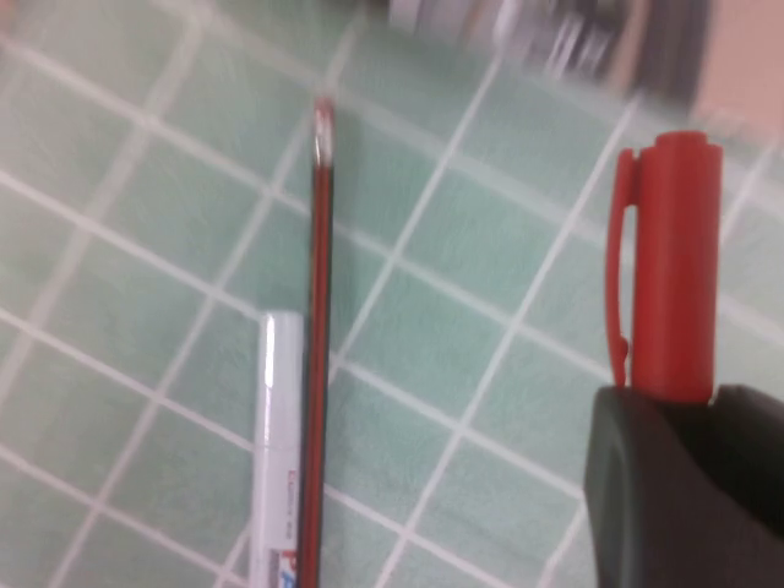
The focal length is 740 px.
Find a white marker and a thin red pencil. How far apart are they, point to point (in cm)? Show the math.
White marker: at (282, 333), depth: about 26.7 cm
Thin red pencil: at (309, 557), depth: about 26.1 cm
Difference in the image plane: about 7.9 cm
Depth difference = 26.7 - 26.1 = 0.6 cm
Distance = sqrt(difference in the image plane^2 + depth difference^2) = sqrt(7.9^2 + 0.6^2) = 7.9 cm
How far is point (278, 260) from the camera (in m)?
0.274
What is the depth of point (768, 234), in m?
0.277
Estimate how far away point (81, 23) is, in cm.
27.9
